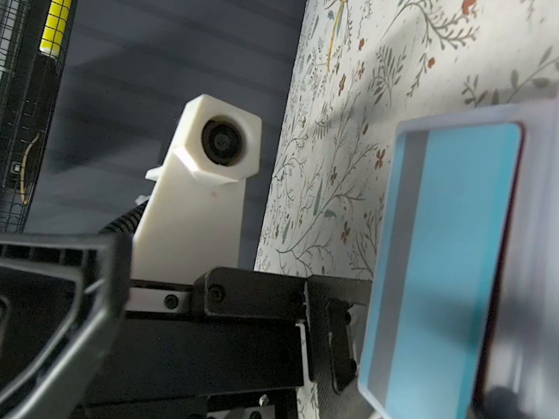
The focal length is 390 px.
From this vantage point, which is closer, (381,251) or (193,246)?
(381,251)

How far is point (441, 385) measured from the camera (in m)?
0.097

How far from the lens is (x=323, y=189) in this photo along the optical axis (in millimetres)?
318

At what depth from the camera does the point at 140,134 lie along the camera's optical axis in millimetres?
626

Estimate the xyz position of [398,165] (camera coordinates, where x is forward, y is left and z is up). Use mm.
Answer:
(130, -41, 14)

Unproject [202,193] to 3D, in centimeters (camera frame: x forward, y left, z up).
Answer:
(19.3, 3.4, 0.7)

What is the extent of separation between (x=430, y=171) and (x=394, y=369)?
0.198ft

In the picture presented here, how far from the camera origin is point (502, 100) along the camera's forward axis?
0.396 feet

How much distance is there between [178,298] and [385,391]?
3.74 inches

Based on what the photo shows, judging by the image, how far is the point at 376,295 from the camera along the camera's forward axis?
0.446 ft

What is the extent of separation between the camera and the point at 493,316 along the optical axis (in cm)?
8.8

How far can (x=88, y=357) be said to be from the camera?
82 mm

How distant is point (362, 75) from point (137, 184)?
442 mm

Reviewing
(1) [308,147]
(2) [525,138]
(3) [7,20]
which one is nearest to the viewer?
(2) [525,138]

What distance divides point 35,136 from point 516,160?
1.644 ft

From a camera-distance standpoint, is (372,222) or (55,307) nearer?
(55,307)

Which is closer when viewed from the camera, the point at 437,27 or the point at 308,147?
the point at 437,27

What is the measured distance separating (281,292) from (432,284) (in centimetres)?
9.1

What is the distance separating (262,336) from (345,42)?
0.257 meters

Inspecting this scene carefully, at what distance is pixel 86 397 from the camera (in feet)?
0.461

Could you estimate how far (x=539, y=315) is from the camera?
0.076 m

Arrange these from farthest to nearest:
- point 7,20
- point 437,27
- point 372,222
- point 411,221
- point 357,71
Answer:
point 7,20, point 357,71, point 372,222, point 437,27, point 411,221

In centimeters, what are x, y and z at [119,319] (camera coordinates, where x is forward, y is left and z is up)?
(7.7, 2.8, -1.9)
